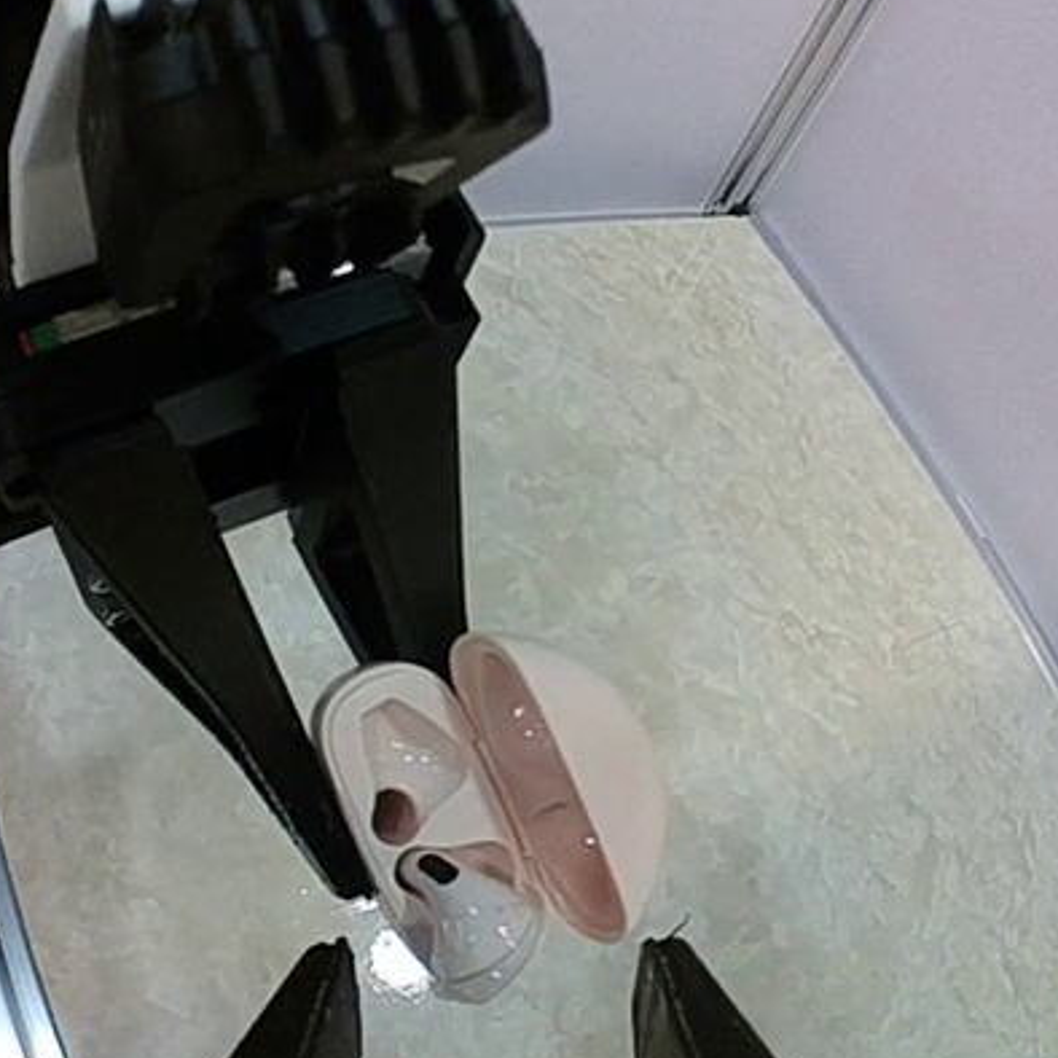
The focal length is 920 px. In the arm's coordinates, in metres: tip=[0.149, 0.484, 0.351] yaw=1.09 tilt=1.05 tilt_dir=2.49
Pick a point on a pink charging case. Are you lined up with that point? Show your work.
Pink charging case: pixel (514, 772)
Going straight down, the gripper lands at: (462, 993)
Offset right in the image: about 0.007 m
Offset up in the image: about 0.030 m
Image right, in the arm's axes = (cos(yaw), sin(yaw)) = (cos(1.09), sin(1.09)) = (0.462, 0.887)
Image up, in the arm's axes = (-sin(yaw), cos(yaw)) = (-0.887, 0.462)
Move = offset right * image right + offset up * image up = 0.007 * (0.462, 0.887) + 0.030 * (-0.887, 0.462) = (-0.023, 0.020) m
New position = tip + move = (0.149, 0.484) + (-0.023, 0.020) = (0.126, 0.504) m
Distance to move = sqrt((-0.023)^2 + 0.020^2) = 0.030 m
Lined up (within 0.02 m)? 0.030 >= 0.02, so no
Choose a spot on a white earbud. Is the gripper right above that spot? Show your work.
White earbud: pixel (476, 925)
Going straight down, the gripper lands at: (462, 993)
Offset right in the image: about 0.001 m
Offset up in the image: about 0.009 m
Image right, in the arm's axes = (cos(yaw), sin(yaw)) = (cos(1.09), sin(1.09)) = (0.462, 0.887)
Image up, in the arm's axes = (-sin(yaw), cos(yaw)) = (-0.887, 0.462)
Move = offset right * image right + offset up * image up = 0.001 * (0.462, 0.887) + 0.009 * (-0.887, 0.462) = (-0.008, 0.005) m
New position = tip + move = (0.149, 0.484) + (-0.008, 0.005) = (0.141, 0.489) m
Distance to move = sqrt((-0.008)^2 + 0.005^2) = 0.009 m
Lined up (within 0.02 m)? 0.009 < 0.02, so yes
